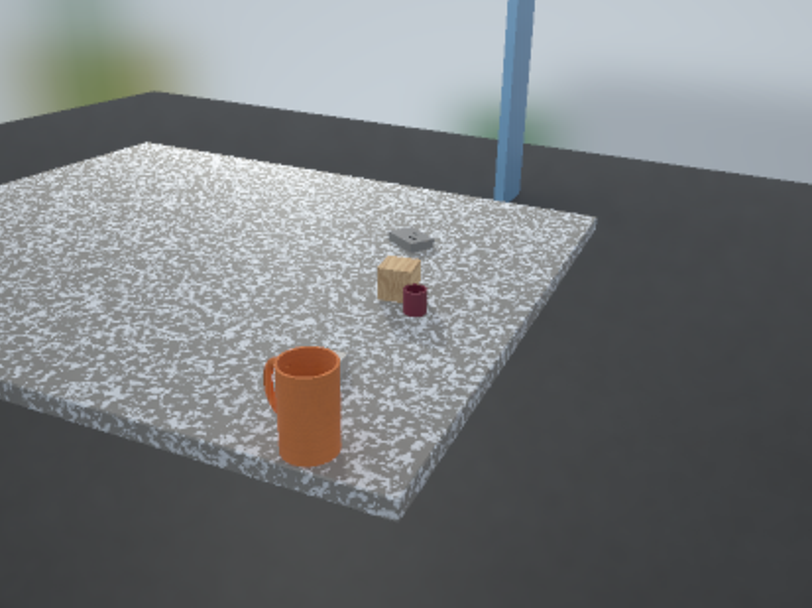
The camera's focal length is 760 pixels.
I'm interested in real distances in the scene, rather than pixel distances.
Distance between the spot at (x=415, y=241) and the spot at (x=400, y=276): 215 millimetres
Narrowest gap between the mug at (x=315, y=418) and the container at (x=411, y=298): 293 millimetres
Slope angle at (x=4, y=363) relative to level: 0 deg
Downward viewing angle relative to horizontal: 26 deg
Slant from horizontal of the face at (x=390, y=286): 90 deg
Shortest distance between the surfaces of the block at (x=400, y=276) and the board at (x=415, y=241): 142 millimetres
